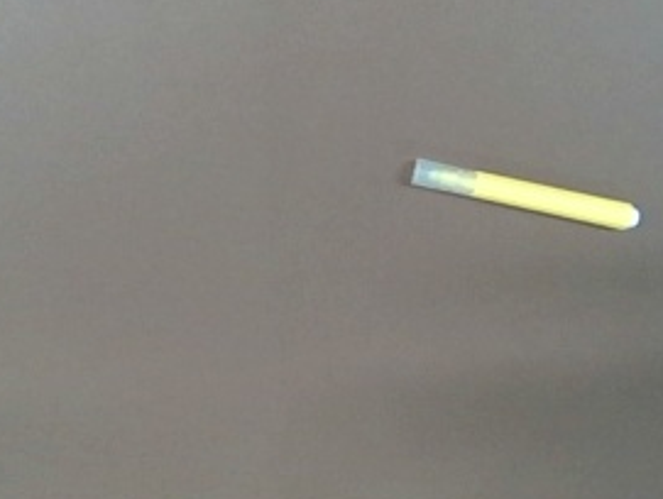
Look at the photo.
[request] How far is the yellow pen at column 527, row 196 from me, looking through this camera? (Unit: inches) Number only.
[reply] 22.2
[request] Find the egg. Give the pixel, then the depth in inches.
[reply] Not in this picture.
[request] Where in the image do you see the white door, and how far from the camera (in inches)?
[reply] Not in the image.
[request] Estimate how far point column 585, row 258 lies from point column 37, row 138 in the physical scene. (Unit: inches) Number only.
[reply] 13.1
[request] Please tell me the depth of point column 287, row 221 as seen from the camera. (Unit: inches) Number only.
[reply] 22.2
